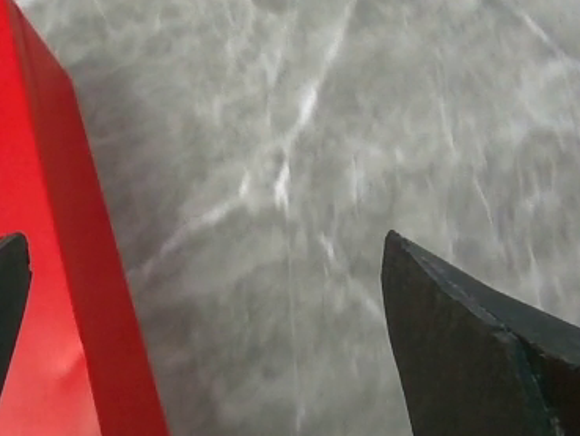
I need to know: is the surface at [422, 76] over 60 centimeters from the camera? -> no
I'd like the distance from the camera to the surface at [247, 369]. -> 23.5 centimeters, roughly.
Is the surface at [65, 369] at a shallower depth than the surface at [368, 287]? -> yes
